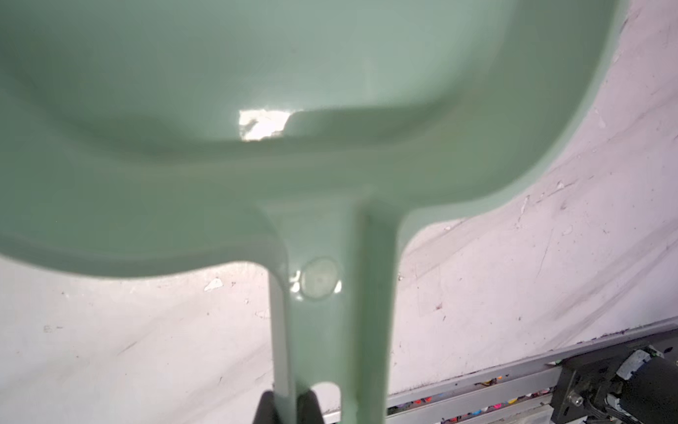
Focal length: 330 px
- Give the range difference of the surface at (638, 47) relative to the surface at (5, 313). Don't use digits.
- One hundred thirty-four millimetres.
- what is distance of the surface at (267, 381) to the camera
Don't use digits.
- One hundred ninety-three millimetres.
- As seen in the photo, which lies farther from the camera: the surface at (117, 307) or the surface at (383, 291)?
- The surface at (117, 307).
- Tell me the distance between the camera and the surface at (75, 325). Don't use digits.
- One hundred thirty-six millimetres.
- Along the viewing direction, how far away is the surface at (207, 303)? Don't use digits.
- One hundred sixty-three millimetres.
